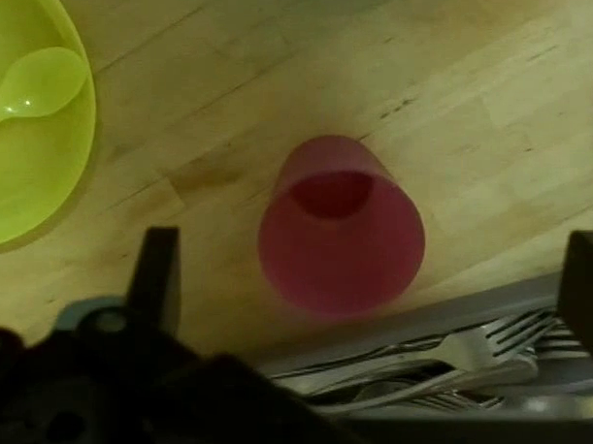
camera depth of the table at pixel (529, 69): 15.1 in
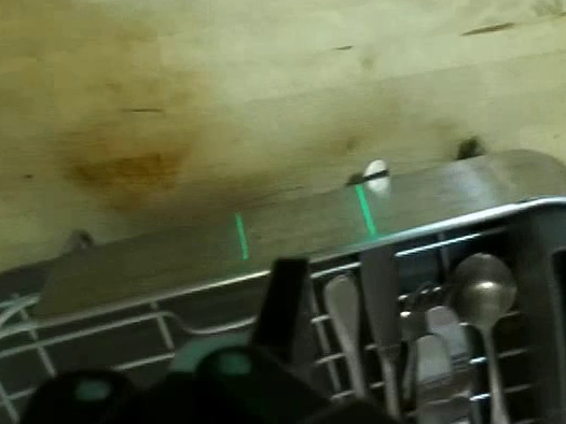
camera depth of point (403, 314): 19.1 in
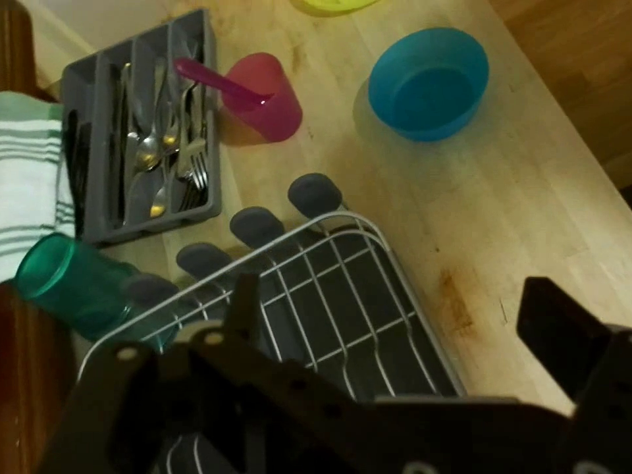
camera depth of the pink utensil at pixel (210, 78): 20.6 in
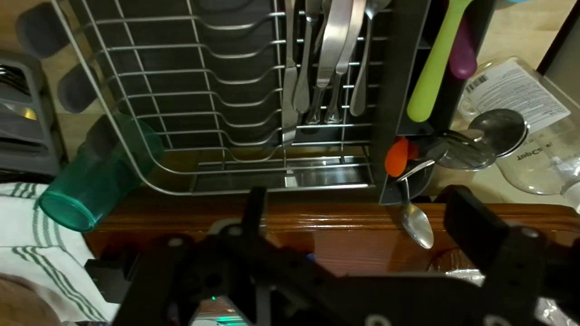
camera depth of the orange handle at pixel (396, 156): 12.7 in
